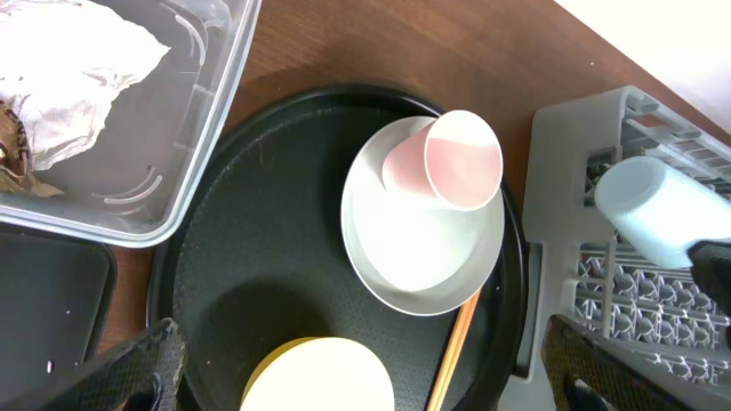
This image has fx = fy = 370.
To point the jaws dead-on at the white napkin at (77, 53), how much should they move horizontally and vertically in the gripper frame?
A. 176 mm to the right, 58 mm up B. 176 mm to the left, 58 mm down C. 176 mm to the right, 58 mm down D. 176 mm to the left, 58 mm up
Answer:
D.
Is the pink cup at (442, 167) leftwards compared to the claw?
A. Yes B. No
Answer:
B.
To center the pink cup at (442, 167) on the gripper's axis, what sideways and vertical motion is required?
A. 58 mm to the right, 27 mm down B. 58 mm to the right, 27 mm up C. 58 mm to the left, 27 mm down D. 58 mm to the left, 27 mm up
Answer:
A.
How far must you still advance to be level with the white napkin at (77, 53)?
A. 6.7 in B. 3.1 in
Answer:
A.
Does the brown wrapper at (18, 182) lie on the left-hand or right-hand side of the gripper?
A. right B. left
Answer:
B.
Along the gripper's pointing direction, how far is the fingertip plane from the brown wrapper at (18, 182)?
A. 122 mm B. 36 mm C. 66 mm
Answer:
A.
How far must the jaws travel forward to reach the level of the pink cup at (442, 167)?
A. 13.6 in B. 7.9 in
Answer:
B.
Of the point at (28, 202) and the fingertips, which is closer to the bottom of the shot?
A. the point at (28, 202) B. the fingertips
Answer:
B.
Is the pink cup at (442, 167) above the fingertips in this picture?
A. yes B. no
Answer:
A.
